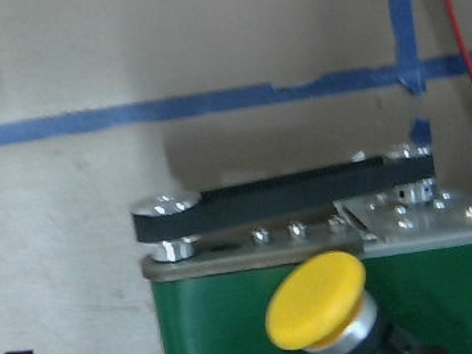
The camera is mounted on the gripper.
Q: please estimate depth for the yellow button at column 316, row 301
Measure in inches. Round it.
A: 8 in.
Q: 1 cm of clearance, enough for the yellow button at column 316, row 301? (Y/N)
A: N.
